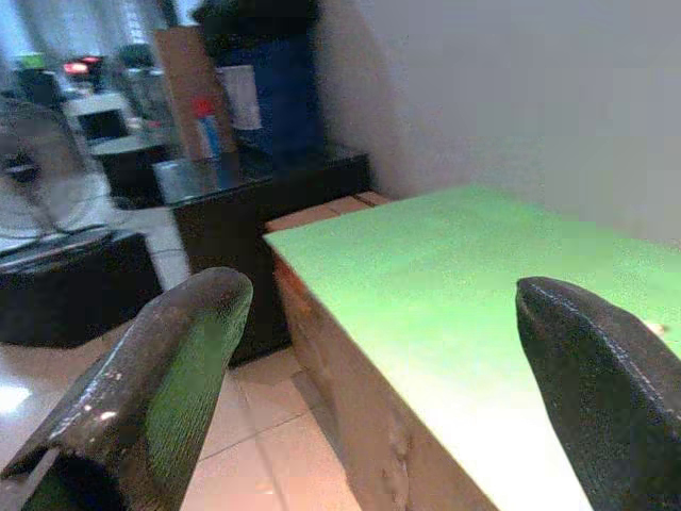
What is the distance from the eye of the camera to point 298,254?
26.84 inches

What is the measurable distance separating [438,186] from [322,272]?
43.6 cm

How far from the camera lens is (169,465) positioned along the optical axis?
69 millimetres

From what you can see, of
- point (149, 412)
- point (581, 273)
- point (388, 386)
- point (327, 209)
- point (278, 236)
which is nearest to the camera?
point (149, 412)

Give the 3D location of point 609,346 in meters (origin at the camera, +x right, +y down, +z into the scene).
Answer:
(0.043, 0.015, 0.070)

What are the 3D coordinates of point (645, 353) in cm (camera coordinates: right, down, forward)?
(4.7, 1.5, 6.7)

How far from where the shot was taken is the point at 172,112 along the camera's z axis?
123.7 cm

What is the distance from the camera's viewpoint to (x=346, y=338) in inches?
19.88

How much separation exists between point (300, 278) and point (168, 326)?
0.544 metres

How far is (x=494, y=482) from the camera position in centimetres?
31.8

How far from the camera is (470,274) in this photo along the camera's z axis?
0.579 meters

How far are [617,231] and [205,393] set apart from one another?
0.710 metres

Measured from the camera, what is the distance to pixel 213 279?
0.297 ft

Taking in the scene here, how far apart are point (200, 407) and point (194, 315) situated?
1.9 cm

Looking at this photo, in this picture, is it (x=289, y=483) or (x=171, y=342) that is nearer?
(x=171, y=342)

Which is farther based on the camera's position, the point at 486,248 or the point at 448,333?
the point at 486,248

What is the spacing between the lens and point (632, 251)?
590mm

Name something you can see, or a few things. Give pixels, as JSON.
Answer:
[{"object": "fan", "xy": [32, 192]}]
